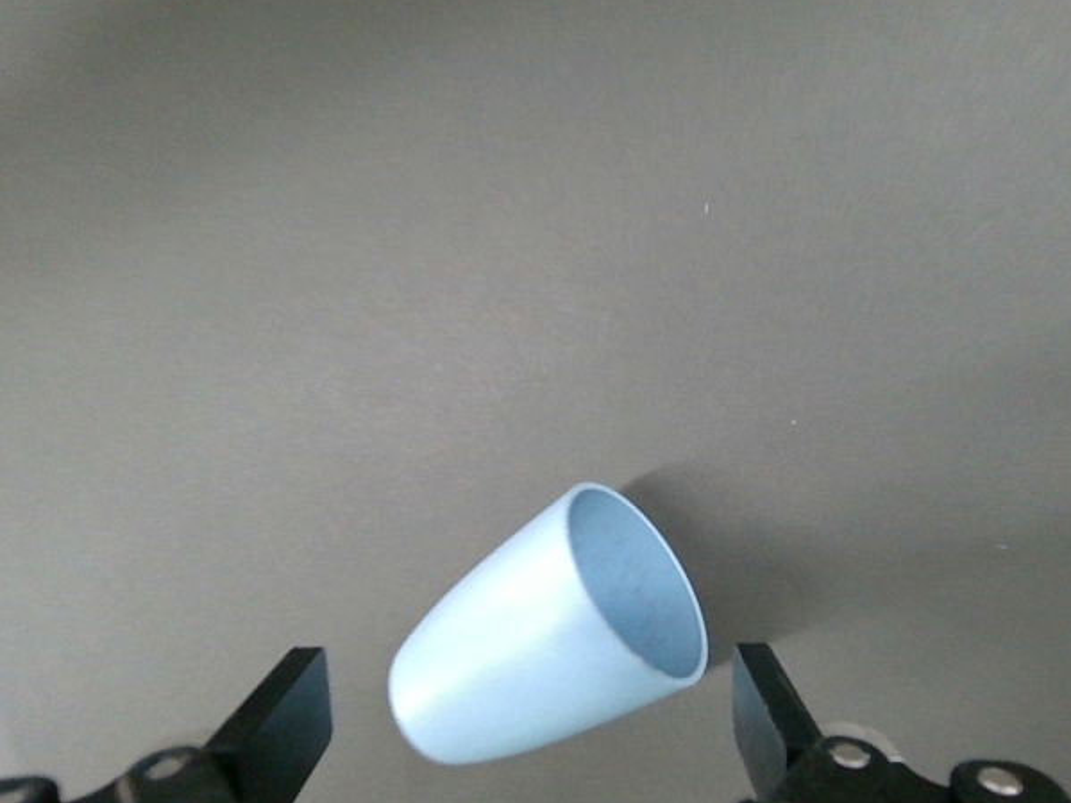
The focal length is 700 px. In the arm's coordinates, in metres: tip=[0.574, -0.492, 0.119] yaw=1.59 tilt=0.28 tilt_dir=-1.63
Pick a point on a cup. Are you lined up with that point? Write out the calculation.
Cup: pixel (537, 655)
Going straight down, the gripper lands at: (576, 636)
Gap right in the image ≈ -0.013 m
Gap up in the image ≈ -0.008 m
Image right, in the arm's axes = (cos(yaw), sin(yaw)) = (cos(1.59), sin(1.59)) = (-0.019, 1.000)
Image up, in the arm's axes = (-sin(yaw), cos(yaw)) = (-1.000, -0.019)
Move = gap right × image right + gap up × image up = -0.013 × (-0.019, 1.000) + (-0.008) × (-1.000, -0.019) = (0.008, -0.013) m
Goal = tip + move = (0.574, -0.492) + (0.008, -0.013) = (0.582, -0.505) m
Length of the move = √(0.008² + (-0.013)²) = 0.015 m
Lined up (within 0.02 m)? 0.015 < 0.02, so yes
